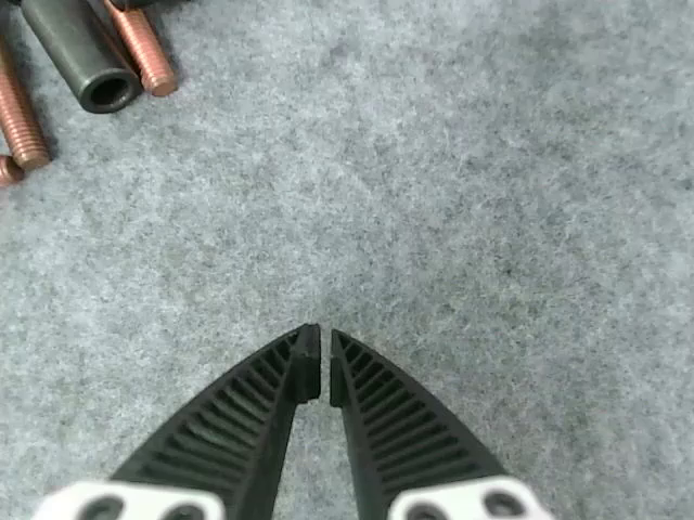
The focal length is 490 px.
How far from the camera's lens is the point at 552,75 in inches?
5.73

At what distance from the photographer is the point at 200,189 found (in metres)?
0.144

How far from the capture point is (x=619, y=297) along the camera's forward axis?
0.138 meters

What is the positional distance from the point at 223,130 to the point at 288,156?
0.021m

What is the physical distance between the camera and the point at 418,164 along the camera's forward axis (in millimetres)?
144

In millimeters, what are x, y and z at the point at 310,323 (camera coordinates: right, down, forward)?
(-13, 18, 139)

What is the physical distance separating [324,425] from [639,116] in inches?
5.01

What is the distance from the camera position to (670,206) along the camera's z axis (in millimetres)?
141

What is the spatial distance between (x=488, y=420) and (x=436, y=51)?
10.8 cm

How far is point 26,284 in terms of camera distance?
0.467ft

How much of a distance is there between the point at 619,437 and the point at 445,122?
0.330 ft

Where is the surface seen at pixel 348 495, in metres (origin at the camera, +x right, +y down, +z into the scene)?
(-0.002, 0.064, 0.134)

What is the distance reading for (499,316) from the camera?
0.454ft

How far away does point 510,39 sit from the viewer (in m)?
0.147

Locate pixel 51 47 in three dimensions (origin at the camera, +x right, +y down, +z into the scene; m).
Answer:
(-0.085, -0.059, 0.135)

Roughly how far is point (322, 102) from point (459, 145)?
0.140 feet

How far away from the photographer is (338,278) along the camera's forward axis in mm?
141
